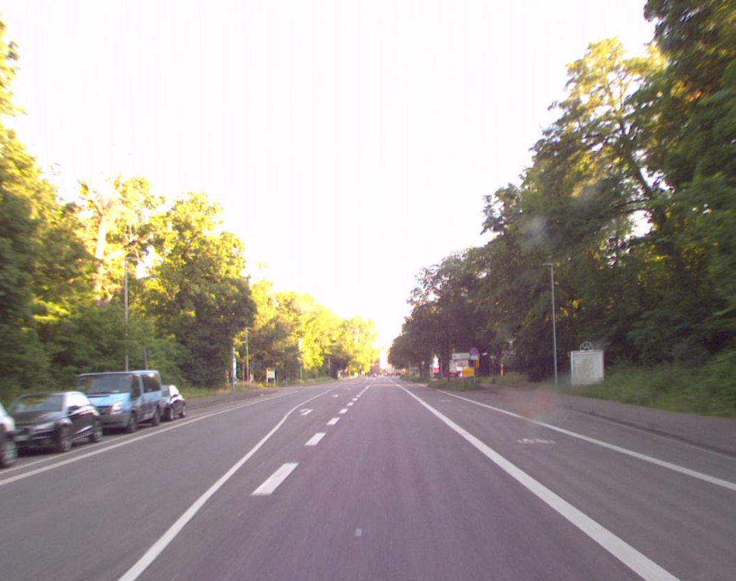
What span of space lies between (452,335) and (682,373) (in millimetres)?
35338

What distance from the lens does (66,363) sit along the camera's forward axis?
37.6m

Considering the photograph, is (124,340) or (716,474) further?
(124,340)

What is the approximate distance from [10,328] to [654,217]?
30.7 m

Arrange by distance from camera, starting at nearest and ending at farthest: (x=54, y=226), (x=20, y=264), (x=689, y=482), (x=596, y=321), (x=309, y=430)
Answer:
(x=689, y=482) < (x=309, y=430) < (x=20, y=264) < (x=54, y=226) < (x=596, y=321)

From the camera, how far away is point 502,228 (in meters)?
58.5

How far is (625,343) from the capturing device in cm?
4395

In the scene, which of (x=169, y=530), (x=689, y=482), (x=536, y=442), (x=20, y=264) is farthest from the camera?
(x=20, y=264)

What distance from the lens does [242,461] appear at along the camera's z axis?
1169 centimetres

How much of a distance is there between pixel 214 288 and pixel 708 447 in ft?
173

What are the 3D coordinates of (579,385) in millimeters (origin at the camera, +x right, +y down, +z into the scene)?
(11535, 5208, 36826)

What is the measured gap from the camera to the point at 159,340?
52363mm

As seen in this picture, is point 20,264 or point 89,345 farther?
point 89,345

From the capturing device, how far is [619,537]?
5.94 metres

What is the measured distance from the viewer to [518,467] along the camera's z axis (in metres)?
10.4

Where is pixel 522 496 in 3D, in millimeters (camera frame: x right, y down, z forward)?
(1825, 2421, 7833)

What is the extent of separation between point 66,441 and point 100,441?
1950 mm

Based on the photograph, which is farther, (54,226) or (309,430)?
(54,226)

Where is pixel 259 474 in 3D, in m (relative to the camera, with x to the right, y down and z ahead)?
(-1.63, 2.75, 9.99)

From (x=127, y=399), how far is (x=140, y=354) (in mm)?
18539

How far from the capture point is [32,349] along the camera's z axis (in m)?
28.0

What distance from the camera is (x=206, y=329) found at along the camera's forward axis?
63511 mm

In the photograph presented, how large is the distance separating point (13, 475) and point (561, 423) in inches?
566
